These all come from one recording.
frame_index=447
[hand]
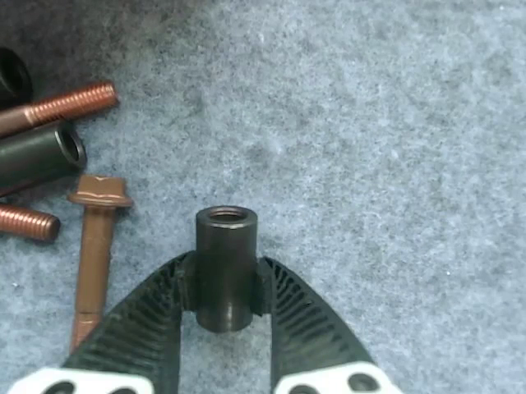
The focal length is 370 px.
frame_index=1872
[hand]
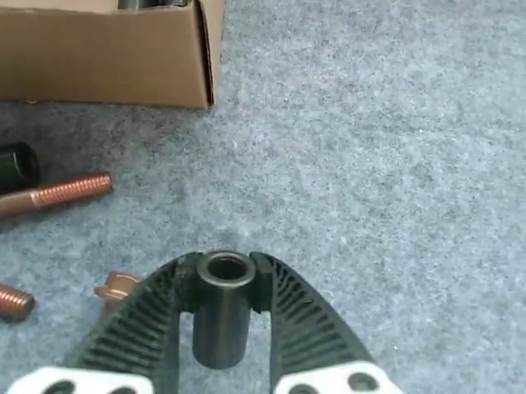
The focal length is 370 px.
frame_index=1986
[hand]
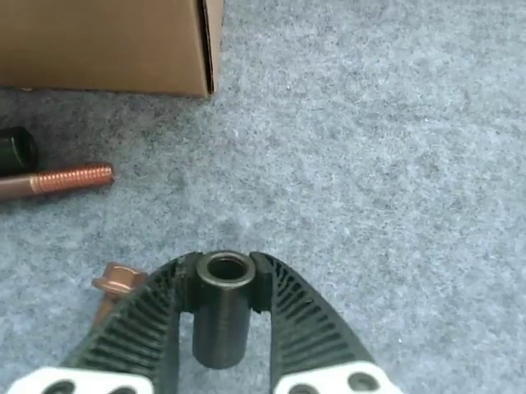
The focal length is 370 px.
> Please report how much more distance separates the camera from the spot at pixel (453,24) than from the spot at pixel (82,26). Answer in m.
0.067
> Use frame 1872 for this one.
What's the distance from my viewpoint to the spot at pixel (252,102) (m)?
0.180
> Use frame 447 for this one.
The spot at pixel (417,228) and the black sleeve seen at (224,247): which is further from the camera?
spot at pixel (417,228)
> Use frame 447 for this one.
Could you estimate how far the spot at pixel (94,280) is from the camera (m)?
0.123
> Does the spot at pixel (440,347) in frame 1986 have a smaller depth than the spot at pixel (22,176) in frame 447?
no
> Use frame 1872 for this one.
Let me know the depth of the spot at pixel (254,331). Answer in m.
0.146
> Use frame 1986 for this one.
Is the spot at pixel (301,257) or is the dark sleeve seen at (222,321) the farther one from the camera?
spot at pixel (301,257)
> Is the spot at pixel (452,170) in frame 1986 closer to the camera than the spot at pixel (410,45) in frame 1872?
yes
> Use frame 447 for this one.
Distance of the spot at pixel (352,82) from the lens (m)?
0.136
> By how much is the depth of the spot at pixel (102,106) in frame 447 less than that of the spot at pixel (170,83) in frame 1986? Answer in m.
0.028
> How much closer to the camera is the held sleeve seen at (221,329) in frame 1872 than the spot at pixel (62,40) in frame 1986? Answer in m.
0.024
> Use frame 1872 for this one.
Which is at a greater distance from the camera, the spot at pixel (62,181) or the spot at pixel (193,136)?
spot at pixel (193,136)
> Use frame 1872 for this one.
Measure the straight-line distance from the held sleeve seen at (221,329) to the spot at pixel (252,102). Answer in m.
0.110
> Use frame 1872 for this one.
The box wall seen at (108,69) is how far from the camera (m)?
0.147
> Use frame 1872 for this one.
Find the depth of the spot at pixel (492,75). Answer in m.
0.193
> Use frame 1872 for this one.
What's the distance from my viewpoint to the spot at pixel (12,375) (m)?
0.137
